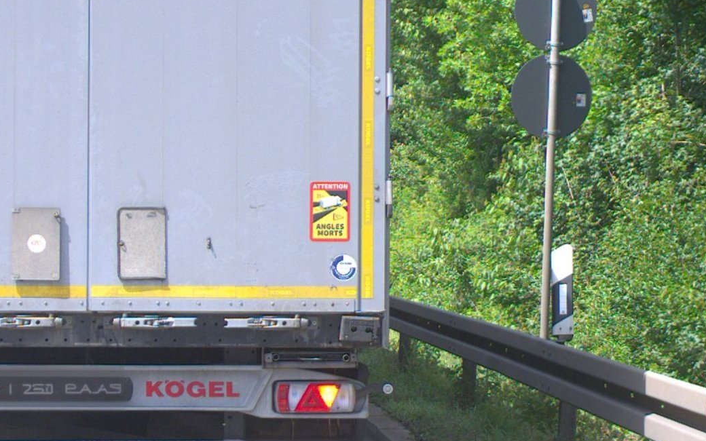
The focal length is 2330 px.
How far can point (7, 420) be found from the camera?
1021 centimetres

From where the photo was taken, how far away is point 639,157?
23.7 meters

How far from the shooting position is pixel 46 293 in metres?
9.70

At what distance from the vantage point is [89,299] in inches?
381

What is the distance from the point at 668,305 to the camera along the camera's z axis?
58.1 ft

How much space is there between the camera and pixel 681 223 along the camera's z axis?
20251mm

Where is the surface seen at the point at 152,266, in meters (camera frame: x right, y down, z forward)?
(-0.86, 0.20, 9.99)

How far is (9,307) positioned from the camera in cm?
979

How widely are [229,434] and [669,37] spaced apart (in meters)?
13.9

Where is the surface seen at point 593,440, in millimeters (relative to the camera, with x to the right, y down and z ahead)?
(1357, 1235, 13191)

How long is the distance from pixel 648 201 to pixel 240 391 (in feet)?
36.5

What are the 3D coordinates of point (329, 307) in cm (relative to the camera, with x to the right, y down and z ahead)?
(-10, 36, 973)

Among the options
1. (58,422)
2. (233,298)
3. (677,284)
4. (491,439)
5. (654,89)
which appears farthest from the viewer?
(654,89)

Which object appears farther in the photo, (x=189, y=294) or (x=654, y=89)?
(x=654, y=89)

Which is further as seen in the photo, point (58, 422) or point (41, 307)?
point (58, 422)

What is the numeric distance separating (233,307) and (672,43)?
1437cm

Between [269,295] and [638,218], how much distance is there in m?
13.8

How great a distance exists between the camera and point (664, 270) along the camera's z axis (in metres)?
20.5

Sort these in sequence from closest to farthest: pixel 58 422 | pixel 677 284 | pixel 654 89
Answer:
1. pixel 58 422
2. pixel 677 284
3. pixel 654 89

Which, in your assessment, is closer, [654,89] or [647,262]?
[647,262]

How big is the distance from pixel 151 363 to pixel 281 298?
557cm

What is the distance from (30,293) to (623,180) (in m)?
14.9

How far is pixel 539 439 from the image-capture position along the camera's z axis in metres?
14.9
